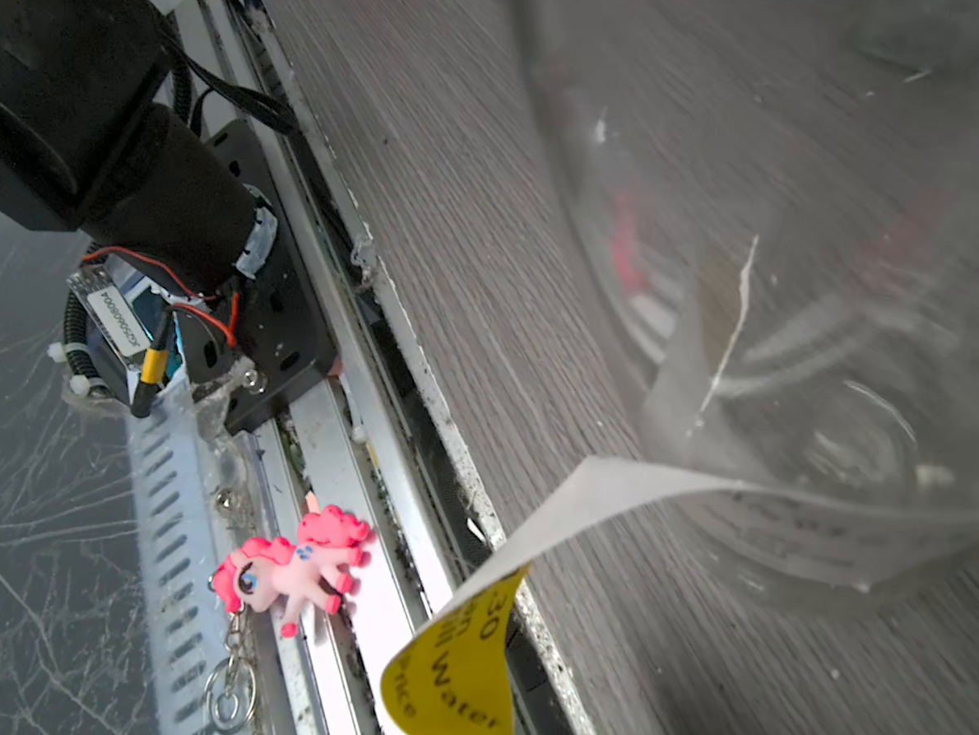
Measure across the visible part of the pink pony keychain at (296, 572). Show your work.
Physical size: about 4.8 cm
Opposite edges: (248, 608), (364, 523)
Apparent size = sqrt((364 - 248)^2 + (608 - 523)^2) = 144 px
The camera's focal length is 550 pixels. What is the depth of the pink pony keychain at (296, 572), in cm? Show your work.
Distance = focal length * physical size / apparent size = 550 * 4.8 / 144 = 18.3 cm
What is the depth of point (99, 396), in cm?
28.0
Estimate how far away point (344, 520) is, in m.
0.199
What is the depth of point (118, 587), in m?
0.238
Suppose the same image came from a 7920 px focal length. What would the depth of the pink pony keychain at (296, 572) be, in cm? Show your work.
Distance = focal length * physical size / apparent size = 7920 * 4.8 / 144 = 264.0 cm
